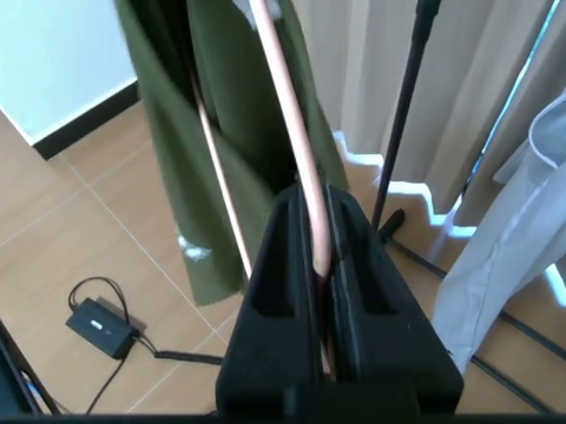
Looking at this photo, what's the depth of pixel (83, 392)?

Approximately 41.9in.

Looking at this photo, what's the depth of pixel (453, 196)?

Approximately 45.6in.

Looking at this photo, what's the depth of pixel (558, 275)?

Approximately 42.4in.

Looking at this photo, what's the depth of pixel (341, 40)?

Approximately 41.9in.

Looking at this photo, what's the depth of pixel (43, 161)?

Approximately 60.6in.

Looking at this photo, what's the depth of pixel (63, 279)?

Approximately 49.4in.

